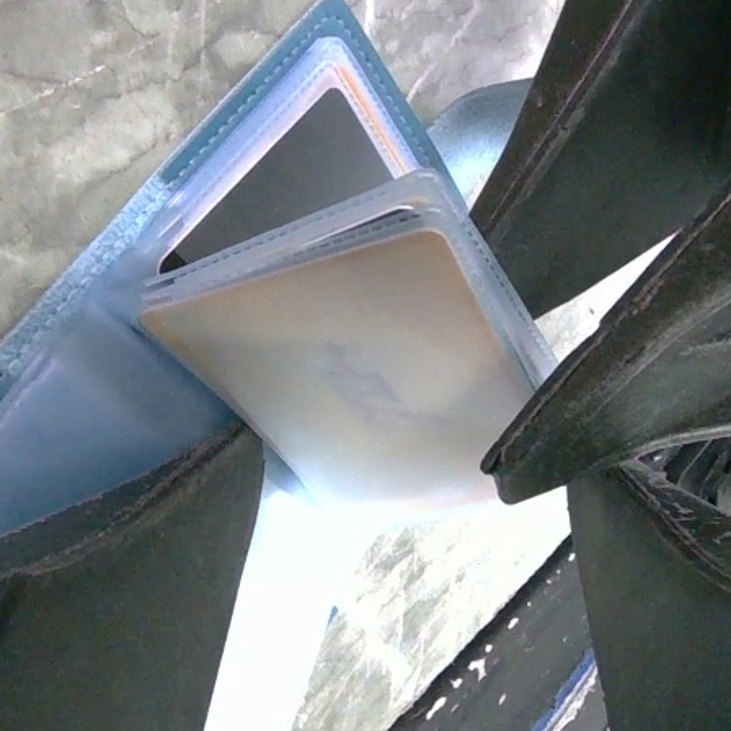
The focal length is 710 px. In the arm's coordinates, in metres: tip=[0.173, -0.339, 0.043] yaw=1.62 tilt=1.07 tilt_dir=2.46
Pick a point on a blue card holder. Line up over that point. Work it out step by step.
Blue card holder: pixel (77, 407)
Spot straight below the gripper: (410, 436)
Gap right in the picture: about -0.055 m
Gap up in the picture: about 0.012 m
Picture right, in the arm's axes = (cos(yaw), sin(yaw)) = (cos(1.62), sin(1.62)) = (-0.049, 0.999)
Picture up, in the arm's axes = (-sin(yaw), cos(yaw)) = (-0.999, -0.049)
Move = gap right * picture right + gap up * picture up = -0.055 * (-0.049, 0.999) + 0.012 * (-0.999, -0.049) = (-0.009, -0.056) m
Target = tip + move = (0.173, -0.339) + (-0.009, -0.056) = (0.164, -0.395) m
Length of the move = sqrt((-0.009)^2 + (-0.056)^2) = 0.057 m
Lined up already (within 0.02 m)? 0.057 >= 0.02, so no
